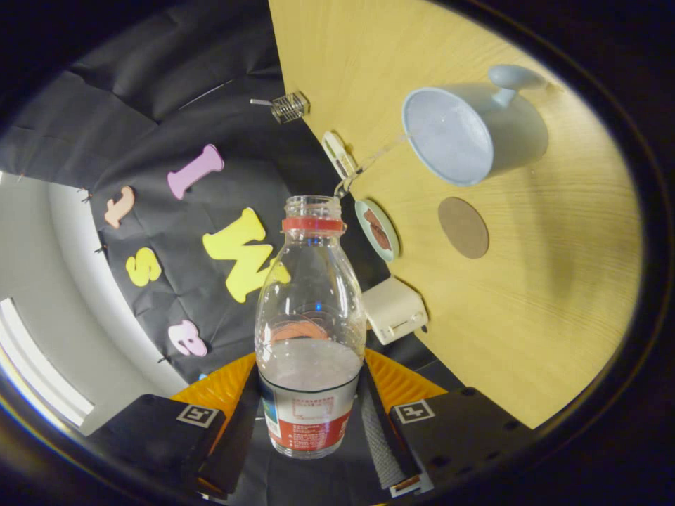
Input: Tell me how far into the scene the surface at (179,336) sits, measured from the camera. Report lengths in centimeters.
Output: 90.6 cm
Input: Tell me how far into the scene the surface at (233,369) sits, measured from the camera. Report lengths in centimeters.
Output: 10.2 cm
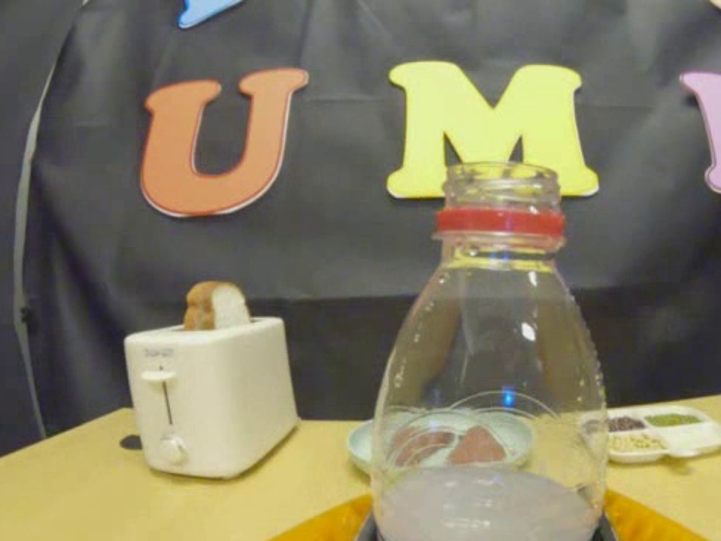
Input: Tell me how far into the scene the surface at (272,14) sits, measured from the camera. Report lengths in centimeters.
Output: 81.6 cm
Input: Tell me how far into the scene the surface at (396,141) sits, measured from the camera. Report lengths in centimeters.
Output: 73.9 cm
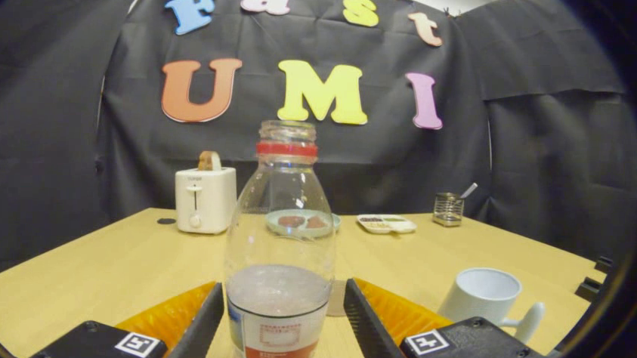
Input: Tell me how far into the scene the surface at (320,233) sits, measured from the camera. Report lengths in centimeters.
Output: 11.5 cm
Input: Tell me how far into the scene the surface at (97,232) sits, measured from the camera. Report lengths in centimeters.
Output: 39.4 cm
